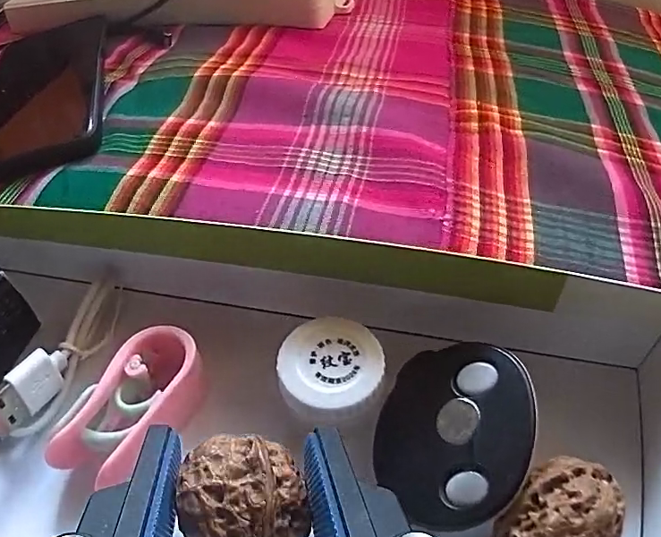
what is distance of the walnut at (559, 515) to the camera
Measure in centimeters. That's 9.8 centimeters.
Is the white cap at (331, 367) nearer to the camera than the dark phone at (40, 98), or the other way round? The white cap is closer to the camera.
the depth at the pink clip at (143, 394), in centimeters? It's roughly 13.5 centimeters from the lens.
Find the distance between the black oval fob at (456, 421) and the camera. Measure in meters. Somewhere near 0.120 meters.
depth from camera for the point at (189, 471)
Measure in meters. 0.102 meters from the camera.
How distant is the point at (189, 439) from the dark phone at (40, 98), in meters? The distance is about 0.207 meters.
